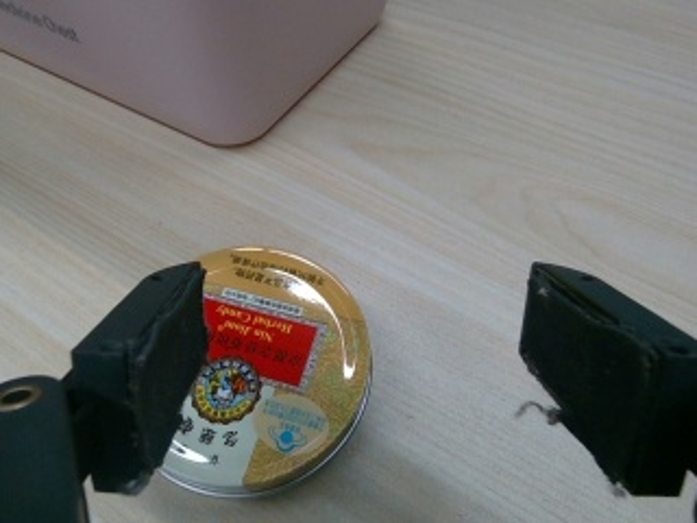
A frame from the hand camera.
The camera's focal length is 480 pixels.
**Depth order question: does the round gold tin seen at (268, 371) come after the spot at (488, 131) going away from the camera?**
no

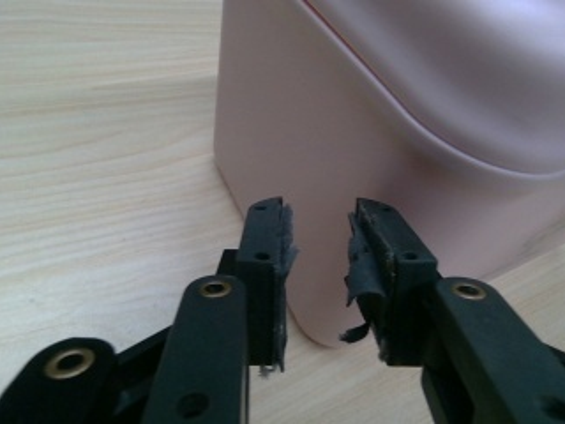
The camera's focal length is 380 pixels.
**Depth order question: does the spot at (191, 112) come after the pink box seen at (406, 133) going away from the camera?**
yes

